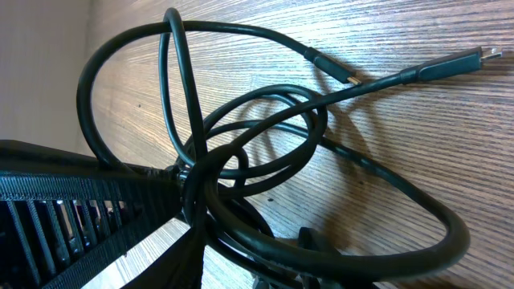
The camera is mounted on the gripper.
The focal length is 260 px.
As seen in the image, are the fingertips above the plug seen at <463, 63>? No.
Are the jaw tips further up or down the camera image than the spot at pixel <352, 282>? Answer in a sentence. In the camera image, the jaw tips appear further up.
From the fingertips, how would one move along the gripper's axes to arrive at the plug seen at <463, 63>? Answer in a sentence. The gripper-frame move from the fingertips to the plug seen at <463, 63> is 8.4 cm right, 5.8 cm up and 3.6 cm forward.
